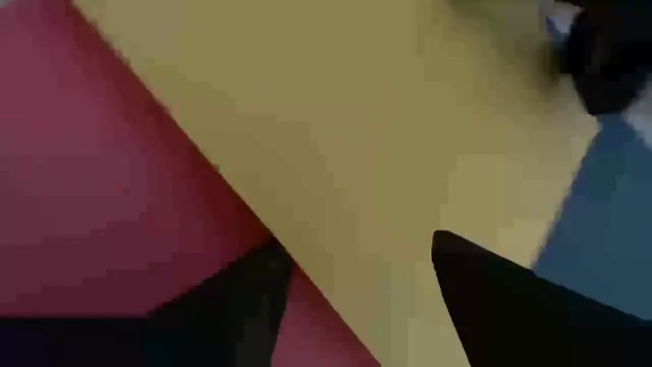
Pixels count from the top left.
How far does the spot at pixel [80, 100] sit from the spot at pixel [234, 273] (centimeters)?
6.8
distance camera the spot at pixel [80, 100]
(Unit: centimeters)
9.1
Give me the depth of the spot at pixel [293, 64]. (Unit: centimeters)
11.5
